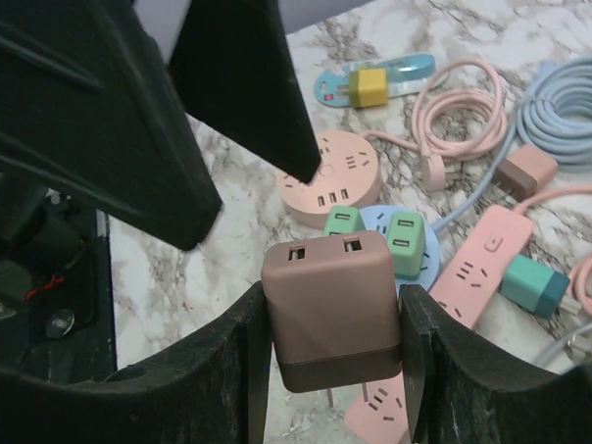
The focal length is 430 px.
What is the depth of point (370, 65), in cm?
53.6
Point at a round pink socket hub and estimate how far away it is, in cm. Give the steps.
Pixel: (346, 185)
Opposite edges: (282, 198), (375, 154)
Span in pixels = sqrt((375 - 282)^2 + (198 - 154)^2) = 103 px
True span ≈ 10.5 cm
Distance = focal length * true span / span in pixels = 430 * 10.5 / 103 = 43.8 cm
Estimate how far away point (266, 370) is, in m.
0.120
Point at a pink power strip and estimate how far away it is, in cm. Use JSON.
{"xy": [468, 283], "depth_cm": 35.1}
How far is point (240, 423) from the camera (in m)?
0.093
